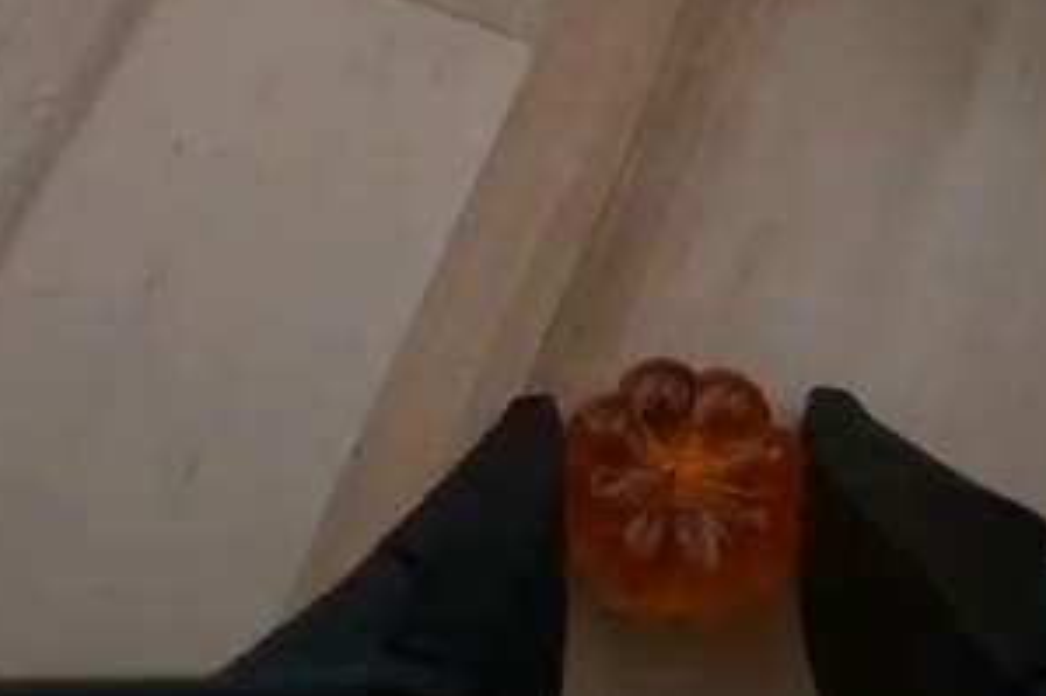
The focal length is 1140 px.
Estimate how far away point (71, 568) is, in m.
0.11
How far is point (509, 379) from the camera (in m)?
0.12
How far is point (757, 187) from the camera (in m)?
0.12
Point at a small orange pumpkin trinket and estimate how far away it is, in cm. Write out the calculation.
Location: (680, 445)
Opposite edges: (683, 365), (683, 617)
Span in the image = 617 - 365 = 252 px
Actual span ≈ 2.3 cm
Depth = focal length × actual span / span in the image = 1140 × 2.3 / 252 = 10.4 cm
